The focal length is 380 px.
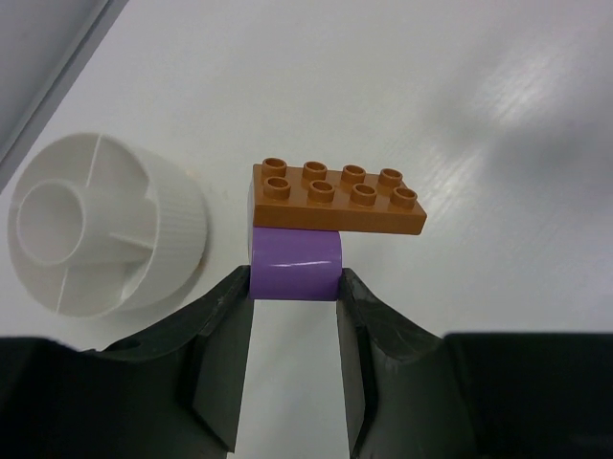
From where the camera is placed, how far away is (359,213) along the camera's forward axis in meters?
0.13

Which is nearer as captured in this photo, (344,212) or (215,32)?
(344,212)

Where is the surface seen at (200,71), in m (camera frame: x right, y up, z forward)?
(-0.108, 0.160, 0.380)

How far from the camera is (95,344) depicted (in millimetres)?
392

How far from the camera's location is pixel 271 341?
342mm

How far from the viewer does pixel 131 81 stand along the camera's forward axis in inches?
15.79

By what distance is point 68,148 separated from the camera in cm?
30.6

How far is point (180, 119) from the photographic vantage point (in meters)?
0.38

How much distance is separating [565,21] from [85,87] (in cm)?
46.8

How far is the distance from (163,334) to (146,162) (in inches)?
9.23

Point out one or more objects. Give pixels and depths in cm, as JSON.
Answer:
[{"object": "purple brick", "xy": [295, 266], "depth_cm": 12.2}, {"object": "white divided bowl", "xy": [182, 206], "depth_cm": 30.6}, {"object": "orange eight-stud plate", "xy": [337, 196], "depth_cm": 13.4}]

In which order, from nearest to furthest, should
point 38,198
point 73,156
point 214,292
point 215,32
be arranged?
point 214,292
point 38,198
point 73,156
point 215,32

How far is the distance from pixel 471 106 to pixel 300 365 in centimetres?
26.7

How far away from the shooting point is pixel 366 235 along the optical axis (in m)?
0.33

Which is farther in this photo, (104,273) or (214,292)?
(104,273)

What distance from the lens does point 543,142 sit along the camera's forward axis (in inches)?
11.59

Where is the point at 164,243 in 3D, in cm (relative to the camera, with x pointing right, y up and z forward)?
(-10.7, -1.1, 28.2)

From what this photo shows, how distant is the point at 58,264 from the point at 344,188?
0.767ft
